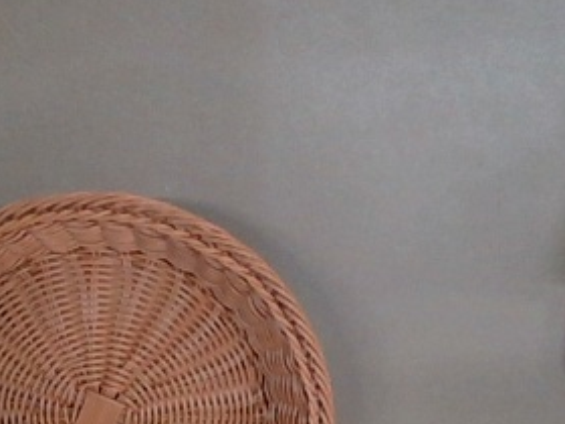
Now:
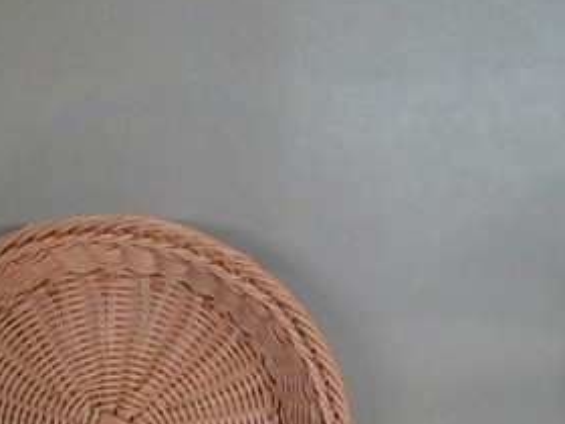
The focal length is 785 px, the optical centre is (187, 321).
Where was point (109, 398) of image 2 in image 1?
[94, 376]
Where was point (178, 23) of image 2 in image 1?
[152, 2]
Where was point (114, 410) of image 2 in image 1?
[98, 388]
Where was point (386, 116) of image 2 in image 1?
[361, 89]
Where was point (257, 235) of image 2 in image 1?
[236, 211]
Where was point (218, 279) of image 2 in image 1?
[197, 254]
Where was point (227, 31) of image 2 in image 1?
[201, 9]
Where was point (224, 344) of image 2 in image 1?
[207, 319]
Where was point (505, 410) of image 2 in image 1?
[488, 381]
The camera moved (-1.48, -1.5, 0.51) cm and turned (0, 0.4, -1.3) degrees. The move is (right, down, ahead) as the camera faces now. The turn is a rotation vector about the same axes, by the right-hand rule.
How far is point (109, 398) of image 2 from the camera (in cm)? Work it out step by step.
Same point in image 1: (94, 376)
Lens distortion: small
Corrected for the turn = (94, 376) rotated by (0, -0.4, 1.3) degrees = (87, 374)
Disparity in y = 374 - 398 = -24 px
Pixels from centre = 374 - 321 = 53 px
Depth = (focal length * move down - pixels from centre * move ahead) / disparity = (785 * (-1.5) - 53 * 0.51) / (-24) = (-1177.5 - 27.03) / (-24) = -1204.53 / (-24) = 50.2 cm
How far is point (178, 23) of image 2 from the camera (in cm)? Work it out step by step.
Same point in image 1: (152, 2)
Lens distortion: small
Corrected for the turn = (152, 2) rotated by (0, -0.4, 1.3) degrees = (154, 1)
Disparity in x = 154 - 178 = -24 px
Pixels from centre = 154 - 187 = -33 px
Depth = (focal length * move right - pixels from centre * move ahead) / disparity = (785 * (-1.48) - (-33) * 0.51) / (-24) = (-1161.8 - (-16.83)) / (-24) = -1144.97 / (-24) = 47.7 cm
